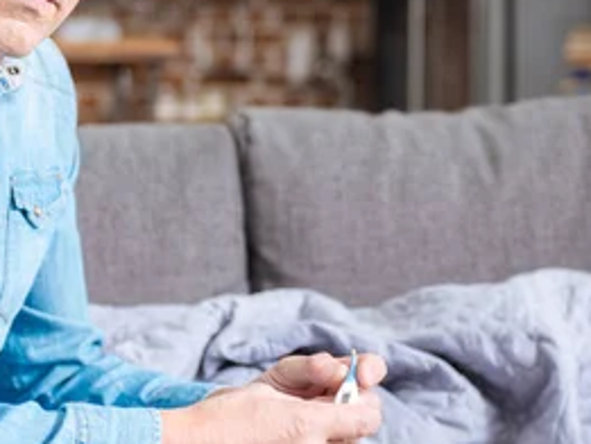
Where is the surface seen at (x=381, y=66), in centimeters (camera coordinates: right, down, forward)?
(38, -69, 651)

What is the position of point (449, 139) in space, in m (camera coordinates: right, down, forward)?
(0.22, -0.12, 2.06)

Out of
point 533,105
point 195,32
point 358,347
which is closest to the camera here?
point 358,347

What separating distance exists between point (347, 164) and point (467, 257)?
0.21 metres

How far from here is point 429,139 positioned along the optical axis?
206 centimetres

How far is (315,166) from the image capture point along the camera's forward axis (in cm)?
198

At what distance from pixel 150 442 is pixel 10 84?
14.7 inches

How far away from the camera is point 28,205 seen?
1.28 m

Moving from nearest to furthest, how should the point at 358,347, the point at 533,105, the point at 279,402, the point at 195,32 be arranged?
the point at 279,402, the point at 358,347, the point at 533,105, the point at 195,32

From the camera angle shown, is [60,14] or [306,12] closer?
[60,14]

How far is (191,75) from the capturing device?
654cm

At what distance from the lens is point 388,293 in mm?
1961

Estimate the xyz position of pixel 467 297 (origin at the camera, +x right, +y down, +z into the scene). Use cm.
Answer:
(21, 9, 183)

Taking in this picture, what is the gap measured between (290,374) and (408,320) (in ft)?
1.79

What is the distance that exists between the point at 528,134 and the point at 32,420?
3.85 feet

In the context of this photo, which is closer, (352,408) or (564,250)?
(352,408)

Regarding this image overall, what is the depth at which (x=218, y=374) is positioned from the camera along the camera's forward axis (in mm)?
1710

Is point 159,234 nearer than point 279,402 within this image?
No

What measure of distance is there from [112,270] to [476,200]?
0.50 meters

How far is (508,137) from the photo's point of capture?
6.78 feet

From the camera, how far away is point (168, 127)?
2029mm

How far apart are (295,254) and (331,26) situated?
4.74 meters

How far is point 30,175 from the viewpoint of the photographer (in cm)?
130
